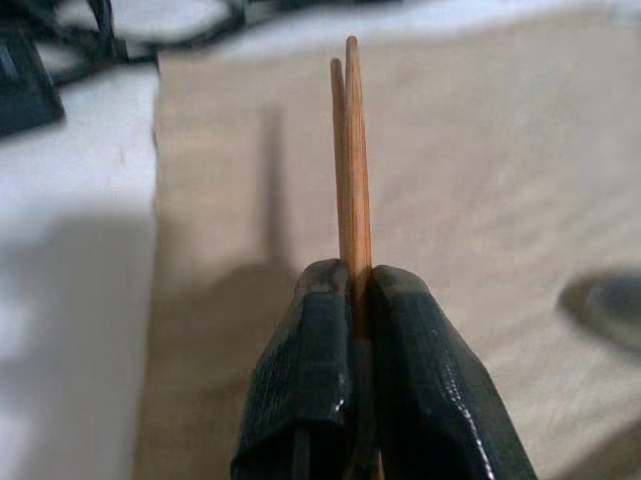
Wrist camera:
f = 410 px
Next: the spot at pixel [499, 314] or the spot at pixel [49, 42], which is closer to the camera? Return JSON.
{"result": "spot at pixel [499, 314]"}
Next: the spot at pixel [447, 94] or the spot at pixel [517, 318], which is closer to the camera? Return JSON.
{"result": "spot at pixel [517, 318]"}
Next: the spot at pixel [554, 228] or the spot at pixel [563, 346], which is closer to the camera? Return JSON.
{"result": "spot at pixel [563, 346]"}
